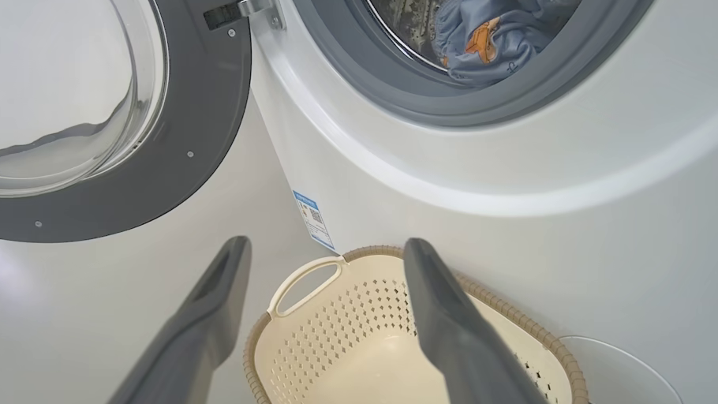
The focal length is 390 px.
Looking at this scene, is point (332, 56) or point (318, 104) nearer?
point (332, 56)

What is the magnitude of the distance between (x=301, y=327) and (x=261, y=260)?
0.970 feet

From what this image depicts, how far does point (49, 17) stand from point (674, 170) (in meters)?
0.49

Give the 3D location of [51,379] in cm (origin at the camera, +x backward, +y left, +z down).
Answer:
(-56.4, 51.0, 29.6)

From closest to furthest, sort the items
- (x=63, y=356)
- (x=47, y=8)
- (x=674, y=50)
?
(x=674, y=50)
(x=47, y=8)
(x=63, y=356)

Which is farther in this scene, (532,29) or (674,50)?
(532,29)

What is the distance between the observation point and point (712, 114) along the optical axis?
21.7cm

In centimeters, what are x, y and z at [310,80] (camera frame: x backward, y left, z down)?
(-47.0, 6.2, -14.7)

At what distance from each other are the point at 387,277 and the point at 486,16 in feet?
1.01

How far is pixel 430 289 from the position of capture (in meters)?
0.09

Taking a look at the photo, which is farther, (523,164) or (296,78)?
(296,78)

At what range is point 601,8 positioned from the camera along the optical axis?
23.2cm

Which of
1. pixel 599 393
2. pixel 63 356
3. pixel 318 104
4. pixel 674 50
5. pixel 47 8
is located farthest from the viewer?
pixel 63 356

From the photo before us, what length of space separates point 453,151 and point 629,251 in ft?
0.52

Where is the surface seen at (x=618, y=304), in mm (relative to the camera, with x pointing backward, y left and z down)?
(-315, -198, 80)

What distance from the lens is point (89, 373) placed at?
569 mm

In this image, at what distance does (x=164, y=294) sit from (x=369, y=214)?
1.494ft

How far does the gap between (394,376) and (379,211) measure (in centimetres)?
21.7

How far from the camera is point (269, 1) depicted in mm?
431

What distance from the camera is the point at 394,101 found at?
1.301ft

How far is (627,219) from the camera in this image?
0.893ft

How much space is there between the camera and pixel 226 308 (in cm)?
8.1

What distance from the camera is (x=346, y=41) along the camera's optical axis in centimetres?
41.5
